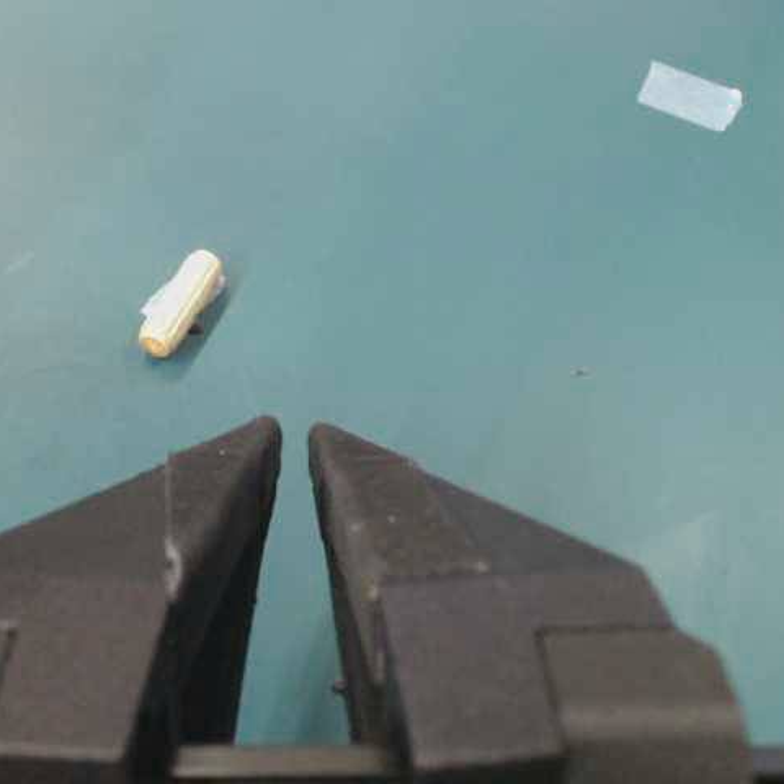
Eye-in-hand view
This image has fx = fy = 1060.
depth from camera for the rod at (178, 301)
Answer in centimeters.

About 22.7 cm.

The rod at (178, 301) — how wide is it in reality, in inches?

The rod at (178, 301): about 0.4 in.

